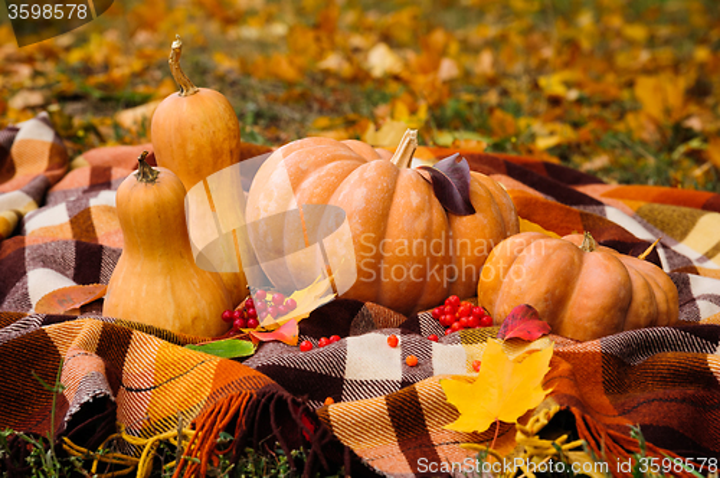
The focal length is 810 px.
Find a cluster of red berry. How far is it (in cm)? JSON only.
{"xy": [258, 310], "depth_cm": 82.3}
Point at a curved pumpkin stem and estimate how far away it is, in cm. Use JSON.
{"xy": [179, 71], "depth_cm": 82.9}
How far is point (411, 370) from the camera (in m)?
0.75
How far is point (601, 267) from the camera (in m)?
0.80
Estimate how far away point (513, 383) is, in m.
0.66
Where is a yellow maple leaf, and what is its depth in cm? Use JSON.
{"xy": [498, 389], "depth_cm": 66.5}
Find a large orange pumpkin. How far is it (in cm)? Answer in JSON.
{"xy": [375, 221], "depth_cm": 82.3}
